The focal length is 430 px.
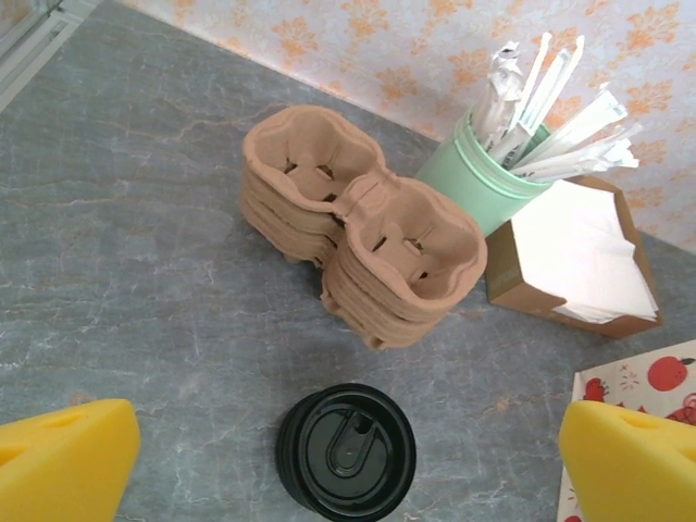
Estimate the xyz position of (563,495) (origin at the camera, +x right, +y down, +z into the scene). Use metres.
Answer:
(0.214, 0.226, 0.410)

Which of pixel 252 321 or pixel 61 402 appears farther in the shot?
pixel 252 321

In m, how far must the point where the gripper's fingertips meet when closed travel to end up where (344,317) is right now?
0.272

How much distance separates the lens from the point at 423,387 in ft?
1.361

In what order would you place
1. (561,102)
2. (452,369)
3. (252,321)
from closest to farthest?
(252,321)
(452,369)
(561,102)

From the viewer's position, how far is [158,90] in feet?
1.522

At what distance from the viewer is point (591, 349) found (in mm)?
519

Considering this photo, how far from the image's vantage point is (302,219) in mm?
333

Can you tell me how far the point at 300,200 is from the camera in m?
0.319

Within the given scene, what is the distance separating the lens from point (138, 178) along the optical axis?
1.337ft

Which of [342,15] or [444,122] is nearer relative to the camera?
[342,15]

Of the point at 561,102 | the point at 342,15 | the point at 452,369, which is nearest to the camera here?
the point at 452,369

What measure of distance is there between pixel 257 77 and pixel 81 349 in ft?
1.215

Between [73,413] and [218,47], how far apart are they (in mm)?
544

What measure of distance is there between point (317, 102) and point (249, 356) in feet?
1.110

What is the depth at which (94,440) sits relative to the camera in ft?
0.259

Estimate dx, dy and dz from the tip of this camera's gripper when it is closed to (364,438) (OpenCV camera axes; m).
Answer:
(0.015, 0.094, 0.216)

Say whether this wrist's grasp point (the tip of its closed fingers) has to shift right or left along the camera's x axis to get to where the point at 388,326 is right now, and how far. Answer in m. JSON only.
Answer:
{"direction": "right", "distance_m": 0.035}

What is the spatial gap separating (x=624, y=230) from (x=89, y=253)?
64.1 centimetres

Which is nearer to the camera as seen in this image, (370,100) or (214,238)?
(214,238)

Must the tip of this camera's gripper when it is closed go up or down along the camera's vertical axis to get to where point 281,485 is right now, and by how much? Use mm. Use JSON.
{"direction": "down", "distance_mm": 140}

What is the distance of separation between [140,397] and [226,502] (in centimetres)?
10.2

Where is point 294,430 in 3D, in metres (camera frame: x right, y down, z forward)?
(-0.034, 0.117, 0.297)

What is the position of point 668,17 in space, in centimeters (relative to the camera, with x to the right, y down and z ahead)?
(34.6, -25.9, 45.2)

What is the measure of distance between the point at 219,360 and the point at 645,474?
33.1 cm

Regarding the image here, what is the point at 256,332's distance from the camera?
14.97 inches

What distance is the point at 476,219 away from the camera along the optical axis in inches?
16.28
